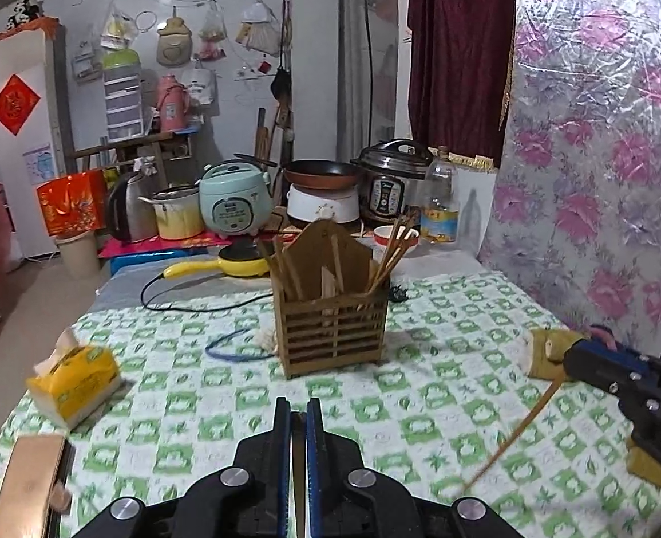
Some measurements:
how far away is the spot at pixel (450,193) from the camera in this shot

0.937 m.

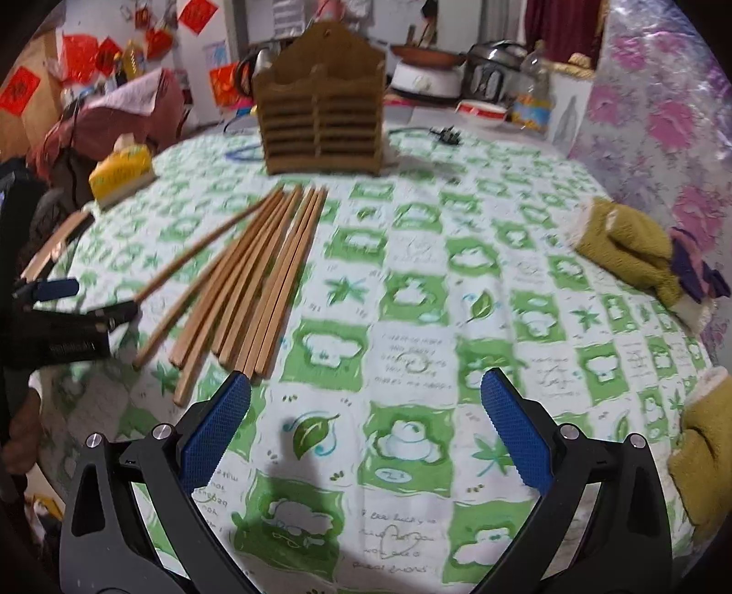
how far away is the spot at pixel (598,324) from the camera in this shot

0.161 m.

